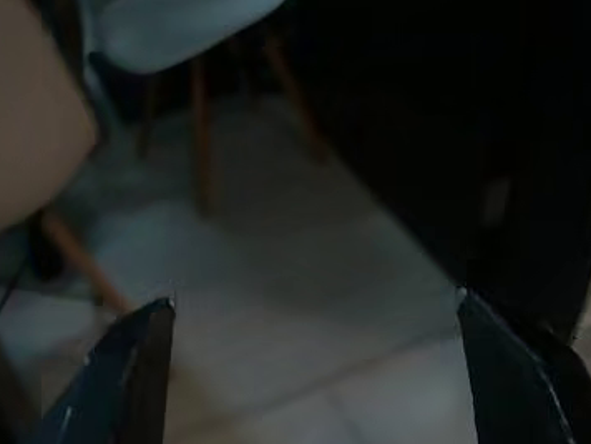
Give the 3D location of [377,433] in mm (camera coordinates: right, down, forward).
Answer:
(121, 309, 998)

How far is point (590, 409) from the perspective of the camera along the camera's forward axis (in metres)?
0.078

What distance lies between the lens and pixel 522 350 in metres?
0.089

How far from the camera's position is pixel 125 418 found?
80 millimetres

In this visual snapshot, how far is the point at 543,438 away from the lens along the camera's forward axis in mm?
81

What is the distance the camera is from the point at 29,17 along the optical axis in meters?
0.692

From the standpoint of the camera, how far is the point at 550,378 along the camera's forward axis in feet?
0.266

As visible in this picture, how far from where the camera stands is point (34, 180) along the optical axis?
755 millimetres

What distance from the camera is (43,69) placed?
0.730 meters

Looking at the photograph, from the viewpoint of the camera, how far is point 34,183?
0.757 m

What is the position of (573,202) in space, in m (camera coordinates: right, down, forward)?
(0.371, -0.026, 0.924)
